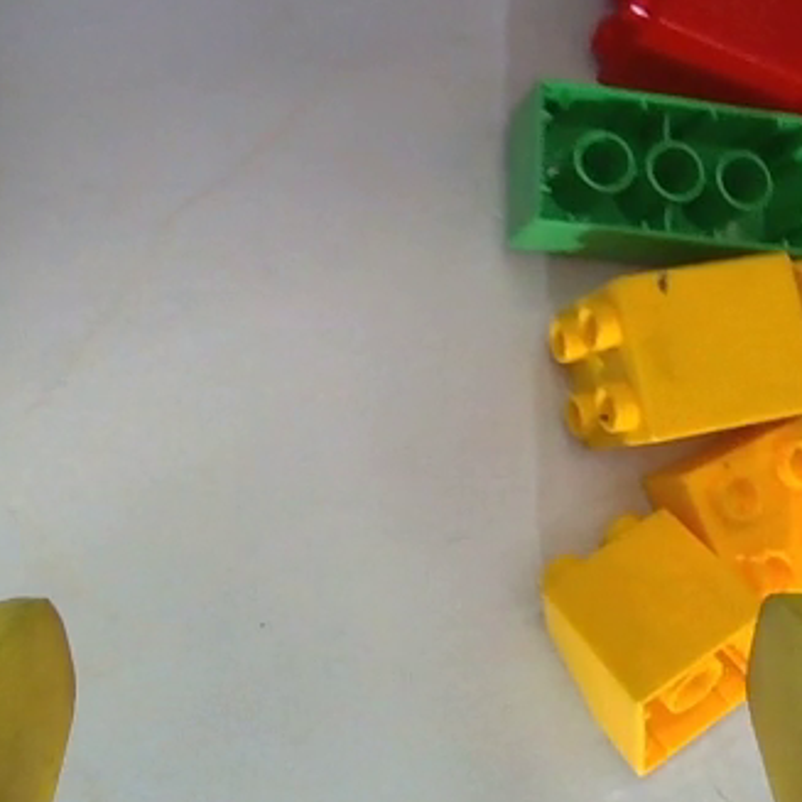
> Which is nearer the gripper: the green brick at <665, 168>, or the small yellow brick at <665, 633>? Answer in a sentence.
The jaws are nearer to one of the green brick at <665, 168> and the small yellow brick at <665, 633>, namely the small yellow brick.
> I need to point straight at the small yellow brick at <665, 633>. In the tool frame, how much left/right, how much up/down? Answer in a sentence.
To line the gripper up with the small yellow brick at <665, 633> in its own frame, it should move 48 mm to the right and 62 mm down.
